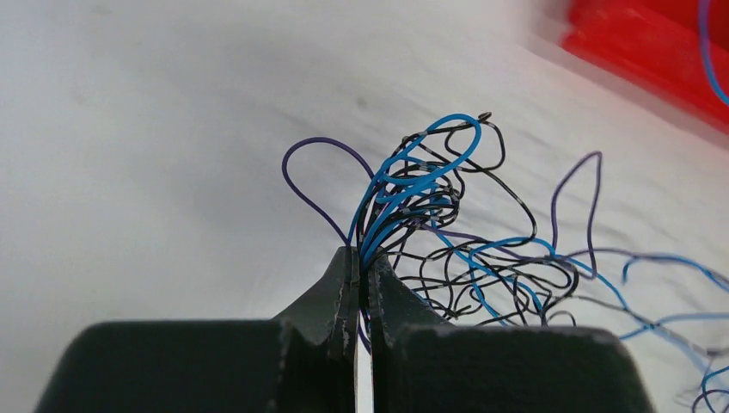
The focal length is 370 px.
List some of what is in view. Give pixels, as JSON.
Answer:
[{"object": "cables", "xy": [425, 185]}]

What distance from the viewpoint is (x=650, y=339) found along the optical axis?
247 mm

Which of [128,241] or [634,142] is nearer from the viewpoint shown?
[128,241]

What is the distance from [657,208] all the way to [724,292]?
0.087 meters

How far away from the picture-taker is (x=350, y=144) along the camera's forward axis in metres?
0.195

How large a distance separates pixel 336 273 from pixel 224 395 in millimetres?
82

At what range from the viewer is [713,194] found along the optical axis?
0.235 meters

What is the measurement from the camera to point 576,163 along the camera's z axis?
217 millimetres

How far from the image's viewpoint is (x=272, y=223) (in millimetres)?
196

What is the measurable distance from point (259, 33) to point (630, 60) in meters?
0.180

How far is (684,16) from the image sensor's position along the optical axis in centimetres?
16.6

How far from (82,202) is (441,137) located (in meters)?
0.186

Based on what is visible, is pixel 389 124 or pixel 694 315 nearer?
pixel 389 124

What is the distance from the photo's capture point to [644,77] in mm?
179

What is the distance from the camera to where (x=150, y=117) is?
17.9 cm

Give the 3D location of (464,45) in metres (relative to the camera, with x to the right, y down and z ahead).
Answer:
(0.053, -0.088, 0.195)

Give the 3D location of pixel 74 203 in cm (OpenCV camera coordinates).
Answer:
(-14.4, -0.4, 18.1)

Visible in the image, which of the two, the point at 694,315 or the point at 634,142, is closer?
the point at 634,142
